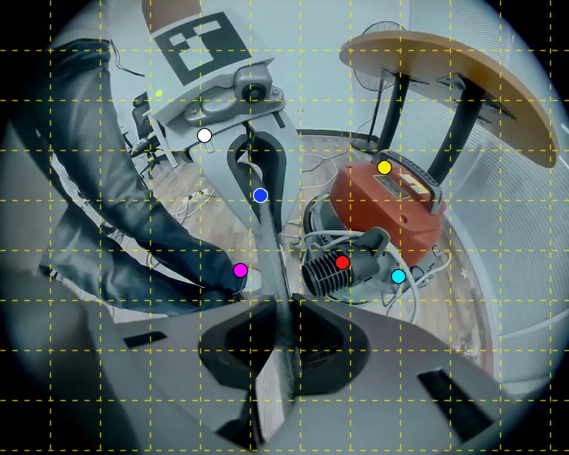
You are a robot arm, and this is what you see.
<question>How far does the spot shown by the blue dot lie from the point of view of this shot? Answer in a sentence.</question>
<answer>From the viewpoint of this photo, the spot shown by the blue dot is 13.2 cm away.</answer>
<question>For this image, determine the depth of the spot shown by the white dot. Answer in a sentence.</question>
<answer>The distance from the camera to the spot shown by the white dot comes out to 8.5 cm.</answer>
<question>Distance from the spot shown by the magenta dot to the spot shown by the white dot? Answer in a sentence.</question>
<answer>The straight-line distance between the spot shown by the white dot and the spot shown by the magenta dot is 46.7 cm.</answer>
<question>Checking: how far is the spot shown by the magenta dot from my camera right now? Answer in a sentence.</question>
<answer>The spot shown by the magenta dot has a depth from the camera of 47.5 cm.</answer>
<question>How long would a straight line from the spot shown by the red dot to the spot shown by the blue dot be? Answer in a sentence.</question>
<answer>The Euclidean distance from the spot shown by the red dot to the spot shown by the blue dot measures 13.0 cm.</answer>
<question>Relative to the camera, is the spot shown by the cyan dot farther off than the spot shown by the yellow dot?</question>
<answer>No.</answer>
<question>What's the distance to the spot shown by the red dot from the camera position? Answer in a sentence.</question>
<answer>The distance between the lens and the spot shown by the red dot is 16.3 cm.</answer>
